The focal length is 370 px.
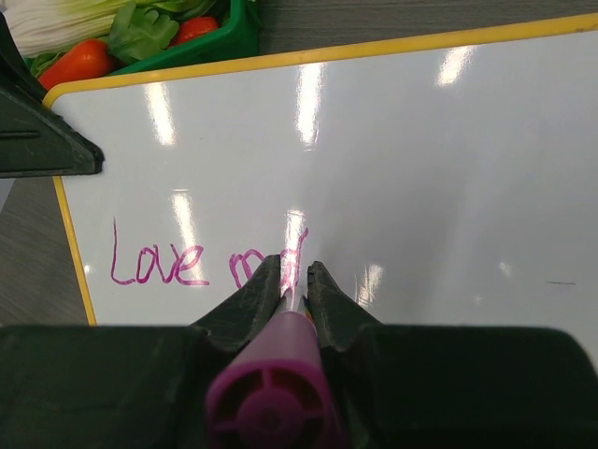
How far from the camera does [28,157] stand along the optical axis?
20.9 centimetres

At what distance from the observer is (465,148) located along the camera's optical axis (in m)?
0.159

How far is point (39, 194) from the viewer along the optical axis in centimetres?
53.1

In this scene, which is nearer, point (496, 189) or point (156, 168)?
point (496, 189)

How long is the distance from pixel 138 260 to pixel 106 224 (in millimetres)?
30

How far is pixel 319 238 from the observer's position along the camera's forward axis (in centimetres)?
19.2

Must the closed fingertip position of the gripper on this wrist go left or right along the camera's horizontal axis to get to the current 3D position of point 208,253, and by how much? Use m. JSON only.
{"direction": "left", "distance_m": 0.050}

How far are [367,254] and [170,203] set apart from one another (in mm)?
115

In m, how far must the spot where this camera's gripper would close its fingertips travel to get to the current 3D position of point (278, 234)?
0.050

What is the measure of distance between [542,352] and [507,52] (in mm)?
149

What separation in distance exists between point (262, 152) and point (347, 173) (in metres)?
0.045

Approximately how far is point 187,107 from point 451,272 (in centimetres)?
15.8

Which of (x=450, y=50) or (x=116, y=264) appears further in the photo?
(x=116, y=264)

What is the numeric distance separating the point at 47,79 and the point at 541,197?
527 millimetres

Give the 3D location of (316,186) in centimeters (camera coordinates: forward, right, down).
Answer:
(18.4, 0.8, -1.9)

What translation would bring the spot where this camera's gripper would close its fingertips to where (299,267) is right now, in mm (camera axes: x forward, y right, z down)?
(49, 2, 5)

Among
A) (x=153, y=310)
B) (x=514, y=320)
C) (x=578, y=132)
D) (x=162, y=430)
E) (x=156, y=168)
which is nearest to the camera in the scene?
(x=162, y=430)

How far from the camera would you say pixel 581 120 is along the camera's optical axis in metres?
0.144

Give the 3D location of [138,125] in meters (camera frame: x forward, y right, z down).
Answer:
(0.203, -0.090, -0.055)

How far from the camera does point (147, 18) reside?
39.3 centimetres

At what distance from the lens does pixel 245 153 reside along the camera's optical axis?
19.0 centimetres

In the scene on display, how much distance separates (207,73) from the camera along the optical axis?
0.183 metres

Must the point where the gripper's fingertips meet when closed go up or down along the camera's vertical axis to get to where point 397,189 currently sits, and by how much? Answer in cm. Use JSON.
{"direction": "up", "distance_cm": 3.4}

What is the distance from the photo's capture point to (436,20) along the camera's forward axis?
32.9 cm

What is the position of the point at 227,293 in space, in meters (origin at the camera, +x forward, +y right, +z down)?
(0.214, -0.042, 0.040)

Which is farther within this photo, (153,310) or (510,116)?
(153,310)

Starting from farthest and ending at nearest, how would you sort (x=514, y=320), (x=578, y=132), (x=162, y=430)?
(x=514, y=320) → (x=578, y=132) → (x=162, y=430)
